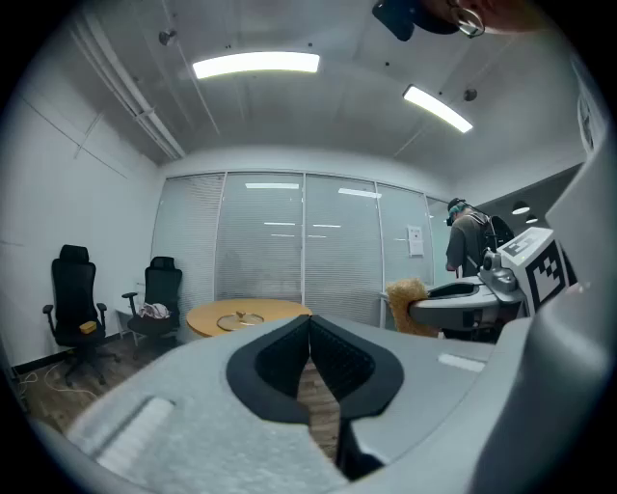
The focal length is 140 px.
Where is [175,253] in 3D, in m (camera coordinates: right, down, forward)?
(-1.778, 0.133, 1.543)

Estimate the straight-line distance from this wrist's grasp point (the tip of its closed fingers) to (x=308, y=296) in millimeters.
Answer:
1696

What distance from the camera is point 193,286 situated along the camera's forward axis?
1527 millimetres

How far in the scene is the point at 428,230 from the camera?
2.156 meters

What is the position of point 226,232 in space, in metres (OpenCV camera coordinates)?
(-1.050, -0.144, 1.695)

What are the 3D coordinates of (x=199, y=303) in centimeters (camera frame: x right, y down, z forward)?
(-138.9, 76.2, 150.6)

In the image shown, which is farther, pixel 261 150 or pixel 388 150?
pixel 388 150

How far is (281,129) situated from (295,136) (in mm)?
269

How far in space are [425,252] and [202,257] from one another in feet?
10.979

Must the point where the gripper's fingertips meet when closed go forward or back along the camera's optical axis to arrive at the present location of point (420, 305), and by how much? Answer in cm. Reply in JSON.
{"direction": "forward", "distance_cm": 2.4}

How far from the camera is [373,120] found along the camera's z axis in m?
2.075

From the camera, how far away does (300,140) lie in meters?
2.036

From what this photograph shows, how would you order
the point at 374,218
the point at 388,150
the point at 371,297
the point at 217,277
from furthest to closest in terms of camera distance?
the point at 388,150, the point at 374,218, the point at 371,297, the point at 217,277

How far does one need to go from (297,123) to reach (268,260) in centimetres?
227.8

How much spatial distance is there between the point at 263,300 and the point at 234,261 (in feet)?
1.945

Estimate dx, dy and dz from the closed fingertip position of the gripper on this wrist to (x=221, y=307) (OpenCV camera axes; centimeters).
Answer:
(-78.2, 51.3, 100.1)

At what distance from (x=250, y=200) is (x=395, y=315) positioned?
6.498 ft

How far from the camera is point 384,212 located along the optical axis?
205.1cm

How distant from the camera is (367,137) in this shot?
2.208 meters

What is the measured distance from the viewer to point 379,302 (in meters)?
1.814

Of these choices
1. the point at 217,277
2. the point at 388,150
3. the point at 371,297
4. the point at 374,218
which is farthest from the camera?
the point at 388,150

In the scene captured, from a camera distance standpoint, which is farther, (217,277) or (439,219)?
(439,219)

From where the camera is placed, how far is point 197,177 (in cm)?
173.1

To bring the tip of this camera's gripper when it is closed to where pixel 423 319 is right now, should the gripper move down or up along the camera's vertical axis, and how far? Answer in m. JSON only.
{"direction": "down", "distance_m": 0.035}

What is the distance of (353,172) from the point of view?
2.101 meters

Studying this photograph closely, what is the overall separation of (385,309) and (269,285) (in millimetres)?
1548
